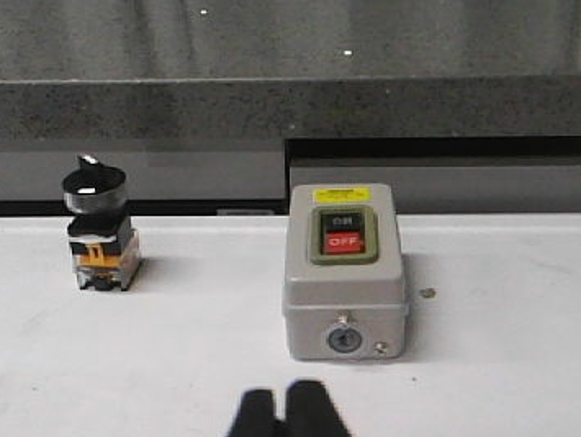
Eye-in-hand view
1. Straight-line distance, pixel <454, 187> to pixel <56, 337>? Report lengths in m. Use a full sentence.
The real-world distance between pixel <454, 187> and pixel <56, 337> is approximately 0.26 m.
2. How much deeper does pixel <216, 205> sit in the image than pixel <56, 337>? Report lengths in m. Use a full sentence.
Pixel <216, 205> is more remote from the camera than pixel <56, 337> by 0.12 m.
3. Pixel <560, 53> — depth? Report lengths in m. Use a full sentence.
From the lens, pixel <560, 53> is about 0.50 m away.
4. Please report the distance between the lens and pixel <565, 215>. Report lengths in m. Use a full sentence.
The z-distance from the camera to pixel <565, 215> is 0.51 m.
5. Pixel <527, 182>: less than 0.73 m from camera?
Yes.
